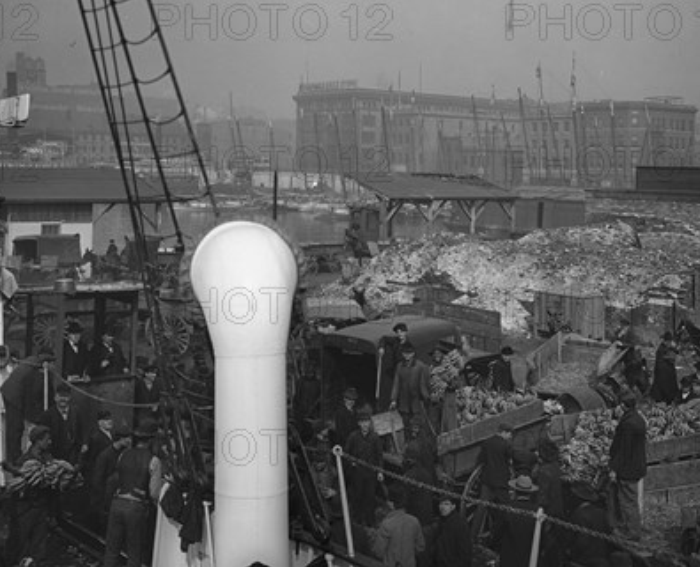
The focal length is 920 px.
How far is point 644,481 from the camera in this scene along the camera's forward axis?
393 inches

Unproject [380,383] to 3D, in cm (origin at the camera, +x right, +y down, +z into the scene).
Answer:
(48, 159, 1458)

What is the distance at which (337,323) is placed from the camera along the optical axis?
17.3m

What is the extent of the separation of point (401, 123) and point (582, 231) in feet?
159

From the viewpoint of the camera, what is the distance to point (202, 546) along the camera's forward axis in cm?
736

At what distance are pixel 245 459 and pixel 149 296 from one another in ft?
5.91

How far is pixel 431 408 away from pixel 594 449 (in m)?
2.30

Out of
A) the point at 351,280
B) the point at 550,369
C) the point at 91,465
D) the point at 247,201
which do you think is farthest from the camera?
the point at 247,201

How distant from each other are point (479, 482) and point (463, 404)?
3.67 metres

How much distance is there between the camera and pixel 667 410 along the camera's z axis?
41.4ft

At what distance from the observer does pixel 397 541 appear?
7.44 metres

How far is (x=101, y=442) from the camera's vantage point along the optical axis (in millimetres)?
9368

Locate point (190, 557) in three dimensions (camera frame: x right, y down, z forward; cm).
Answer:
(-131, 225, 751)

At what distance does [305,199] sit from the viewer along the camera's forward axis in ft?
187

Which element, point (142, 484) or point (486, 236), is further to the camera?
point (486, 236)

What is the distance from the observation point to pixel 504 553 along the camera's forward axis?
7.73 m

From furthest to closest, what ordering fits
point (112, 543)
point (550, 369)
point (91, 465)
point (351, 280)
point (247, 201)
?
point (247, 201) > point (351, 280) > point (550, 369) > point (91, 465) > point (112, 543)

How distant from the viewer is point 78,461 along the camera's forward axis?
10.2m

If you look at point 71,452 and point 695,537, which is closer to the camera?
point 695,537

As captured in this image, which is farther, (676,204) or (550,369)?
(676,204)

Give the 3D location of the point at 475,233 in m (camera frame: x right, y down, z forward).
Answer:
(4.67, -1.87, 34.28)

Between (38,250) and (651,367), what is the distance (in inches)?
852

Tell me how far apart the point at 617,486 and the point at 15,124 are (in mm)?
7900
